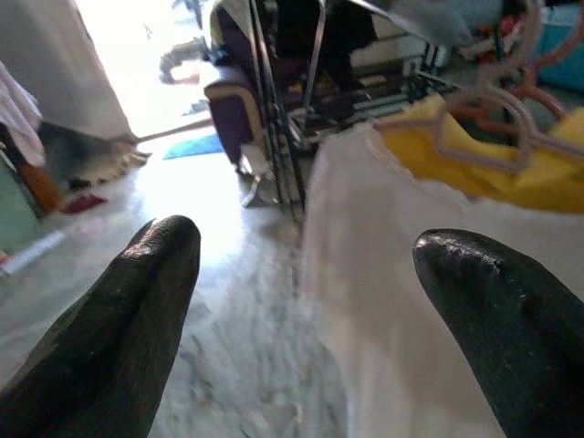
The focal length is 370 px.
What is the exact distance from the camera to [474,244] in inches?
3.28

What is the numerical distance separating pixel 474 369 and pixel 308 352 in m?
0.968

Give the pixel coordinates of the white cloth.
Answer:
(410, 302)

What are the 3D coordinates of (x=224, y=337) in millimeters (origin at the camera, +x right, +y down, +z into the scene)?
(-205, 342, 1064)

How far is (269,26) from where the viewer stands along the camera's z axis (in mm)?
975

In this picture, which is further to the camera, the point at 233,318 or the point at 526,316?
the point at 233,318

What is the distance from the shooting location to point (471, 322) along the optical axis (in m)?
0.080

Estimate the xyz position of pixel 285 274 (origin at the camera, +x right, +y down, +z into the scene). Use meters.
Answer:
(-0.034, 0.189, 1.258)

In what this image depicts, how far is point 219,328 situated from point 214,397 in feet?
0.708

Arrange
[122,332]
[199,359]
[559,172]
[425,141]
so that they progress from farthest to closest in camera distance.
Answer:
[199,359] > [425,141] > [559,172] > [122,332]

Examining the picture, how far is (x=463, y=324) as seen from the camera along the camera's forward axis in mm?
83

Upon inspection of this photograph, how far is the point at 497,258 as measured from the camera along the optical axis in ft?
0.241

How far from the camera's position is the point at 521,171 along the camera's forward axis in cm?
31.0

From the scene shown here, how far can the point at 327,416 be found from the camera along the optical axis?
849mm

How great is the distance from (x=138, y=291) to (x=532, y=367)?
0.070 metres

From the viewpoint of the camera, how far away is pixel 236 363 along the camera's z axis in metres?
0.989

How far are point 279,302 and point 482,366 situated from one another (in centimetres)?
110.3

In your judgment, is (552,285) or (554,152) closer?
(552,285)
